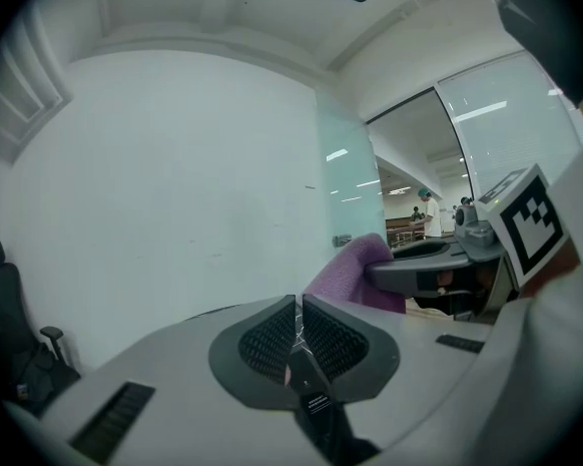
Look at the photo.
Of the spot at (435, 179) and the spot at (235, 255), the one sitting further away is the spot at (435, 179).
The picture puts the spot at (389, 177) at a depth of 3.540 m.
The camera sees the spot at (313, 172) at a depth of 1.046 m.
